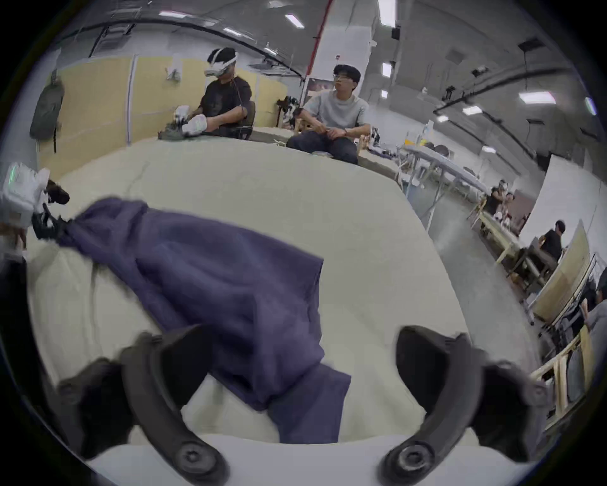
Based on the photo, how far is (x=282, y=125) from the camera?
2.93 m

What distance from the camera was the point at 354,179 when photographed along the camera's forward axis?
2.129 feet

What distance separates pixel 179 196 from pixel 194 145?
0.64 metres

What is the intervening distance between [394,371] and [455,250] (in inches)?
88.91

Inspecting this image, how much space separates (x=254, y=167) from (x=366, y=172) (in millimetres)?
566

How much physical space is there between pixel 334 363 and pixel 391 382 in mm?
69

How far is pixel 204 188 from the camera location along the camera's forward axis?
367 mm

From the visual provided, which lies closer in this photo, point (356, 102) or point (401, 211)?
point (401, 211)

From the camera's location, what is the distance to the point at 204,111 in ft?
3.60

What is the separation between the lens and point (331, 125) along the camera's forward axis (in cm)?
127.2

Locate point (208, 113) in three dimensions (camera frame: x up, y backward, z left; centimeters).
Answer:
(107.4, -109.0, 78.2)

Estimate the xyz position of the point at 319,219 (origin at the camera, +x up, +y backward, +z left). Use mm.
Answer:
(48, -352, -32)

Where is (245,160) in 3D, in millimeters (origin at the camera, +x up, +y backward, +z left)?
(302, -587, 212)

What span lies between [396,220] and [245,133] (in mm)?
1454

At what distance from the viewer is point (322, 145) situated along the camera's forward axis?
4.350 ft

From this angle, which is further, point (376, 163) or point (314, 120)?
point (376, 163)

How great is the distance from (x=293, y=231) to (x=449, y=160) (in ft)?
2.39

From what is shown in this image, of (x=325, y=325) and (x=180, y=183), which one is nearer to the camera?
(x=325, y=325)

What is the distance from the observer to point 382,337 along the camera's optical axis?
0.587ft

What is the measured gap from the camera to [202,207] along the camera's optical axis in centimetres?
30.8

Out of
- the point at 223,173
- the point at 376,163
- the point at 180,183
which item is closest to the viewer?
the point at 180,183

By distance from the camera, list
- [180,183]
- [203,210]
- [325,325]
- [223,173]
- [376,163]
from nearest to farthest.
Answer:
[325,325] < [203,210] < [180,183] < [223,173] < [376,163]

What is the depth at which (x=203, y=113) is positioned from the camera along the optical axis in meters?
1.11
